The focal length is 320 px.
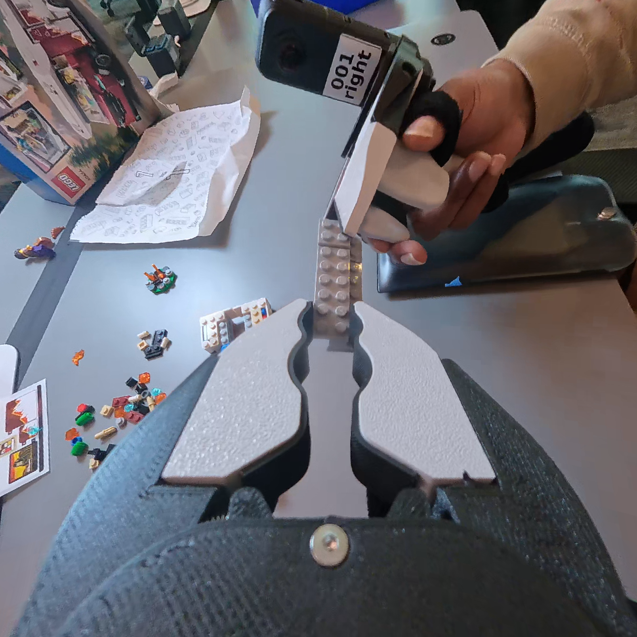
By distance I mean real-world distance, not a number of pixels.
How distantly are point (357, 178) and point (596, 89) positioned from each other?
0.759ft

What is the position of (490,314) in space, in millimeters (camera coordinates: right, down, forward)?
(144, -3, 259)

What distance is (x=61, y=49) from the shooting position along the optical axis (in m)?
0.431

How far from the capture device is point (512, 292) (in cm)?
26.4

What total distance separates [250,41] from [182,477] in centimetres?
94.0

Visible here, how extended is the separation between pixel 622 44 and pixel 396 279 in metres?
0.229

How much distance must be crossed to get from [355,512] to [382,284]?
0.182 meters

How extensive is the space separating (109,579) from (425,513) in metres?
0.052

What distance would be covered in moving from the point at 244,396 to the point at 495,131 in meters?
0.241

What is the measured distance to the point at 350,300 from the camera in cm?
14.8

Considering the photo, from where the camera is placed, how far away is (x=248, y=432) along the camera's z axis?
0.072 m

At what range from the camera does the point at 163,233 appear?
0.391 meters

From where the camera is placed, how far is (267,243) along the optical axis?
359mm

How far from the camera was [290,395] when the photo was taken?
3.22 inches

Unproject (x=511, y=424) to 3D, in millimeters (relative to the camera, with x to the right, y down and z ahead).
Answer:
(46, 25, 73)

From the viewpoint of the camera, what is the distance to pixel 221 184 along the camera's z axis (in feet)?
1.332

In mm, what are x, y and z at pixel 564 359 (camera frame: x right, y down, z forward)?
(183, 31, 229)

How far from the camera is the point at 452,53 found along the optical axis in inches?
18.13
